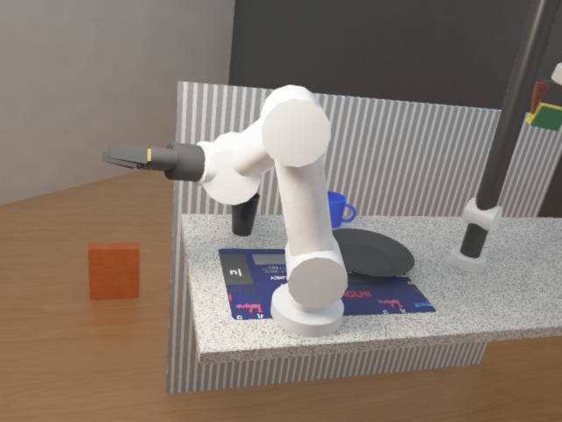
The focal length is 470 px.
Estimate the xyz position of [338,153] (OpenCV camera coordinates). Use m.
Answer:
(0.189, -0.189, 1.539)

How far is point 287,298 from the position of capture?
919 mm

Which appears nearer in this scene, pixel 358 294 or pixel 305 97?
pixel 305 97

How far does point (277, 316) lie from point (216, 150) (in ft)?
1.087

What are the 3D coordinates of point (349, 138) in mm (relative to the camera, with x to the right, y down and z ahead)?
(221, -236, 1525)

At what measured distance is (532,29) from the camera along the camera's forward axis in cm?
94.9

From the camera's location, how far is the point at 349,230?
50.10 inches

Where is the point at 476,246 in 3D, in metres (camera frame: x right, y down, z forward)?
(0.491, 0.090, 1.175)

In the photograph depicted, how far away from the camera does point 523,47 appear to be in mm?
972

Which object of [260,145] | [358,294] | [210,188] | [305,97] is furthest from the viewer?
[358,294]

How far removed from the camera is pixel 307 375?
1.938 meters

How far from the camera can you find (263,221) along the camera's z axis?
1.307 metres

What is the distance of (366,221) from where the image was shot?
139.7 centimetres

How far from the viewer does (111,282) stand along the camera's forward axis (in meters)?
2.239

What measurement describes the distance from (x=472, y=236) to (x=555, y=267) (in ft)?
1.008

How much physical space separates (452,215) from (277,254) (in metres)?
0.908

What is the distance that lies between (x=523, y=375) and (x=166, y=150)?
2066mm

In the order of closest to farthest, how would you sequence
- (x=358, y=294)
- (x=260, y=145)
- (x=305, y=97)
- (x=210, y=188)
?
1. (x=305, y=97)
2. (x=260, y=145)
3. (x=210, y=188)
4. (x=358, y=294)

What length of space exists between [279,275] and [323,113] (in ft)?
1.506

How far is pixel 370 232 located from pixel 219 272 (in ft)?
1.485

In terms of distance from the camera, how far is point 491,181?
1101mm
